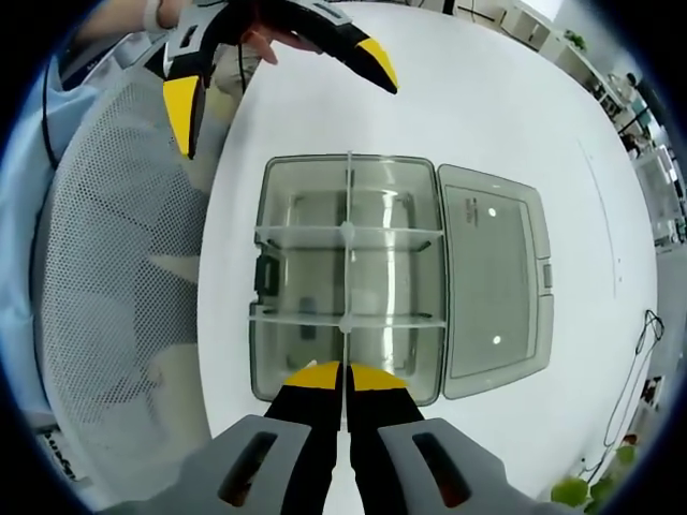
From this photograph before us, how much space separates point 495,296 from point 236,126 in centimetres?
30.2

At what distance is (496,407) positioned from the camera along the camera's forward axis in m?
0.14

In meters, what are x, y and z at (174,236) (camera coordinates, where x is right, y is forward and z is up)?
(-0.182, 0.192, 0.027)

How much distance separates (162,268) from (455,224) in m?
0.27

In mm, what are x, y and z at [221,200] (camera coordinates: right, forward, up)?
(-116, 187, 59)

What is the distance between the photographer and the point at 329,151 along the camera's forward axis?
0.19 metres

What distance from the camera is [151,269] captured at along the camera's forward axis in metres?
0.17

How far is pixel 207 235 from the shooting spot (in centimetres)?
18.2

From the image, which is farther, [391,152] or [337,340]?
[391,152]

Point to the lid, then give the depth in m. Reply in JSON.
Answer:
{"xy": [494, 284], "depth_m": 0.140}

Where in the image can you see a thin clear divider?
(347, 274)

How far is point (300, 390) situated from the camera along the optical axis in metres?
0.08

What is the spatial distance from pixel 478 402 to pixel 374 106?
0.31 m

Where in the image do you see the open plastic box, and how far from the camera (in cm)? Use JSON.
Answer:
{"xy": [295, 354], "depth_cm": 16.2}

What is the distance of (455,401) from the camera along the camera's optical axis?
0.15 meters

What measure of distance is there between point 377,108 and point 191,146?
7.52 inches

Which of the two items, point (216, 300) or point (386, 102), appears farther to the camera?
point (386, 102)

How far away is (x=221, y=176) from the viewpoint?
0.19 metres

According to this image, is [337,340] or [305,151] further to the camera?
[305,151]

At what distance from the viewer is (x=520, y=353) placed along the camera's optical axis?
13.0 centimetres
